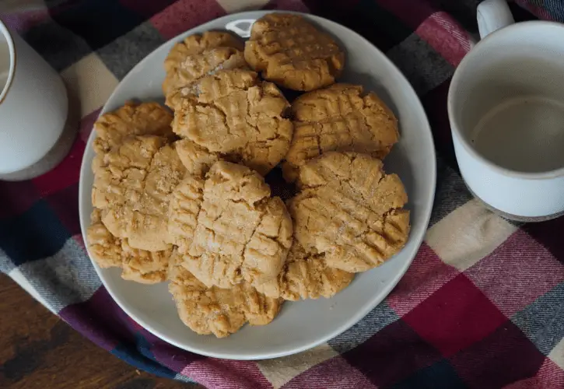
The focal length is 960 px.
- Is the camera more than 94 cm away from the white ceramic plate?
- No.
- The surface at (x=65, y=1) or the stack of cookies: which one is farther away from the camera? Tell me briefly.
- That would be the surface at (x=65, y=1).
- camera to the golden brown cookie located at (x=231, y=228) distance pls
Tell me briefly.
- Depth: 56.7 cm.
